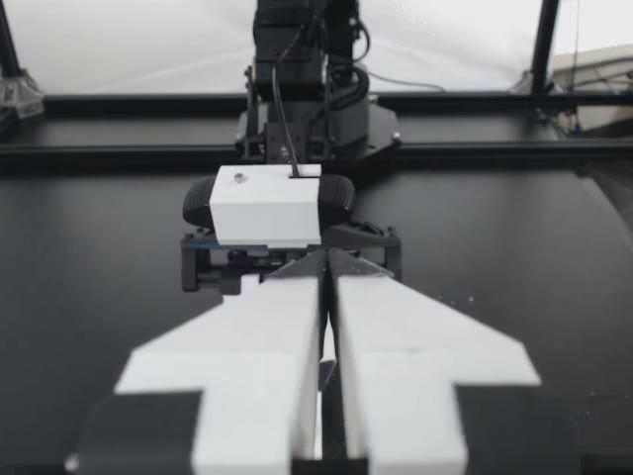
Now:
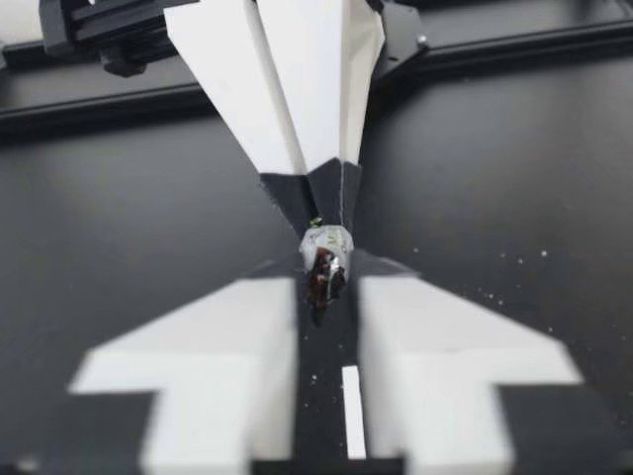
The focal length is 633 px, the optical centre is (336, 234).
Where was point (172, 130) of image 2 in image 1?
[184, 179]
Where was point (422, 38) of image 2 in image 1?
[397, 134]
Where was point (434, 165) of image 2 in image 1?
[399, 231]
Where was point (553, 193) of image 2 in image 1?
[489, 261]
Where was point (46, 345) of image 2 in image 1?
[70, 330]
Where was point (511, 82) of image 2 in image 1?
[466, 177]
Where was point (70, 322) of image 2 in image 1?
[90, 314]
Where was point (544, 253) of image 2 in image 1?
[477, 303]
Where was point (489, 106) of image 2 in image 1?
[446, 192]
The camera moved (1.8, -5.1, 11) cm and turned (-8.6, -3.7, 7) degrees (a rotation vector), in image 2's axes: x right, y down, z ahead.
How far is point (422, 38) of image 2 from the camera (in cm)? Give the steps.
Match in image 1: (397, 134)
Lens distortion: small
Without the rotation = (397, 134) rotated by (8.6, 3.7, -7) degrees = (422, 23)
Parallax in y = 23 - 38 = -15 px
Pixels from centre = 23 - 234 = -211 px
Depth = (focal length · move down - pixels from centre · move ahead) / parallax = (633 · (-5.1) - (-211) · 11) / (-15) = (-3228.3 - (-2321)) / (-15) = -907.3 / (-15) = 60.5 cm
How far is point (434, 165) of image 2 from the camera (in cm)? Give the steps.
Match in image 1: (399, 231)
Lens distortion: small
Without the rotation = (399, 231) rotated by (8.6, 3.7, -7) degrees = (435, 125)
Parallax in y = 125 - 165 = -40 px
Pixels from centre = 125 - 234 = -109 px
Depth = (focal length · move down - pixels from centre · move ahead) / parallax = (633 · (-5.1) - (-109) · 11) / (-40) = (-3228.3 - (-1199)) / (-40) = -2029.3 / (-40) = 50.7 cm
